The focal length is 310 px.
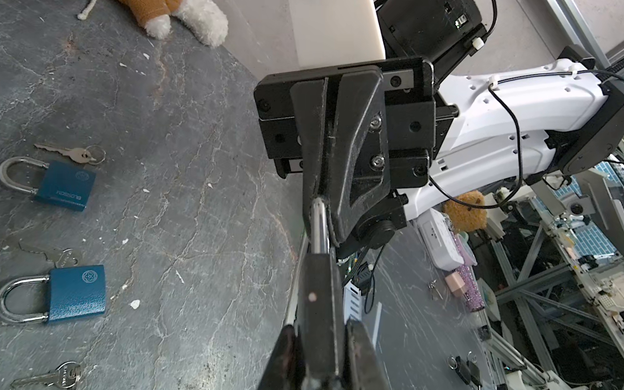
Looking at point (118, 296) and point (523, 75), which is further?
point (523, 75)

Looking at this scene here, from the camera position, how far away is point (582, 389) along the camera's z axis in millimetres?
758

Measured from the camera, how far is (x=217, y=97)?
20.05 inches

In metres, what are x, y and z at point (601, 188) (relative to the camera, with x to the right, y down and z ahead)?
(0.540, -0.012, 0.561)

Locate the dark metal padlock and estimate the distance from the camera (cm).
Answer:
(320, 312), 8.8 cm

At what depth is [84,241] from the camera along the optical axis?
283 millimetres

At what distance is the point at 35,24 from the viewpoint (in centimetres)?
34.7

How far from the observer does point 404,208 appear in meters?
0.396

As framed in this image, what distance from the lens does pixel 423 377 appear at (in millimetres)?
506

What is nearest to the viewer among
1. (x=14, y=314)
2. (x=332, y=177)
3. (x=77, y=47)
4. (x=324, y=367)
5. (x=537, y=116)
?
(x=324, y=367)

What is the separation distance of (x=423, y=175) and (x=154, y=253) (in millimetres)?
266

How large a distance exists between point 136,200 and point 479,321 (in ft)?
2.513

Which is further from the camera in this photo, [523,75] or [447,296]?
[447,296]

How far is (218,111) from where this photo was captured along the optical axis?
49.1 centimetres

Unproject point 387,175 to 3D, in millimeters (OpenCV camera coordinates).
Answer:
(43, -11, 175)

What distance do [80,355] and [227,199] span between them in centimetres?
20.8

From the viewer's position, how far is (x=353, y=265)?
1.692 feet

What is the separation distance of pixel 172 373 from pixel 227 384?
0.170 ft
